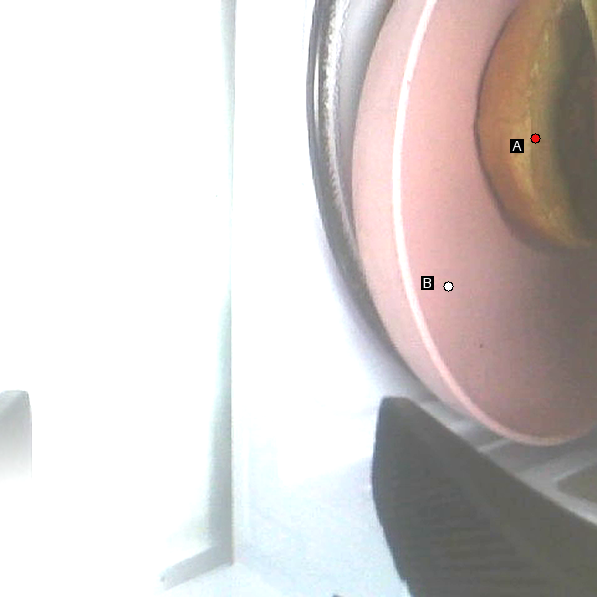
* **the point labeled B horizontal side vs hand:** Right
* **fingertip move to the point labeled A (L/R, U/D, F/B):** Right by 111 millimetres, up by 40 millimetres, forward by 109 millimetres
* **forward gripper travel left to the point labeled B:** 106 millimetres
